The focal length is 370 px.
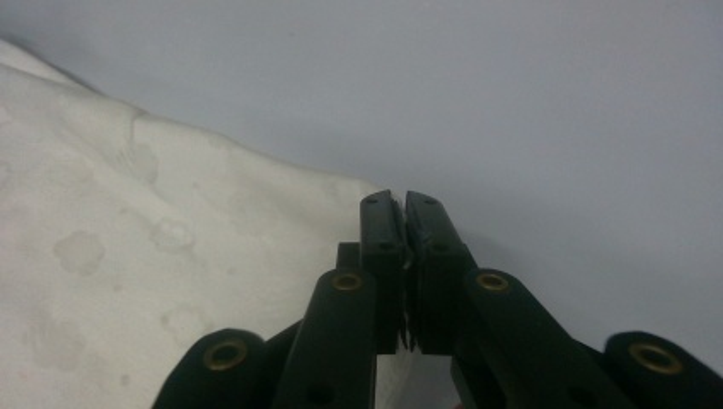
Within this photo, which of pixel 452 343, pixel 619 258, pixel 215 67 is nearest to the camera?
pixel 452 343

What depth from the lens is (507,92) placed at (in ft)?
0.576

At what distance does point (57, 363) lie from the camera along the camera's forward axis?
0.159 metres

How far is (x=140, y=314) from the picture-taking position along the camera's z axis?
157 millimetres

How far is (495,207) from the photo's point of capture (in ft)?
0.487

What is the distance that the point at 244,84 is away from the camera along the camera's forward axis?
0.625 ft

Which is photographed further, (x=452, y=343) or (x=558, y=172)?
(x=558, y=172)

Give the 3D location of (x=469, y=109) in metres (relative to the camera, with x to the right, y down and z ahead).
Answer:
(0.051, -0.044, 0.172)

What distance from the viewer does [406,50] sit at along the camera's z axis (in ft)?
0.636

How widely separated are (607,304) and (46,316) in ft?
0.754

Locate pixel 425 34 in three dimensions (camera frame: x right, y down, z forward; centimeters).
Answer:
(3.5, -9.2, 19.8)

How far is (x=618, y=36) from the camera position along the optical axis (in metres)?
0.188

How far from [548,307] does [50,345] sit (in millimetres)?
206

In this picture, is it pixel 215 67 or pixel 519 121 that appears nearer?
pixel 519 121

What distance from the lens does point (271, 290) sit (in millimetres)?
153

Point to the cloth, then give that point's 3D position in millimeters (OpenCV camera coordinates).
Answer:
[128,256], at (-105, 23, 168)

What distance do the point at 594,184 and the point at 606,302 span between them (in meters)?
0.048

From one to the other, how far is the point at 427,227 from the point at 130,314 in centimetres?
14.1
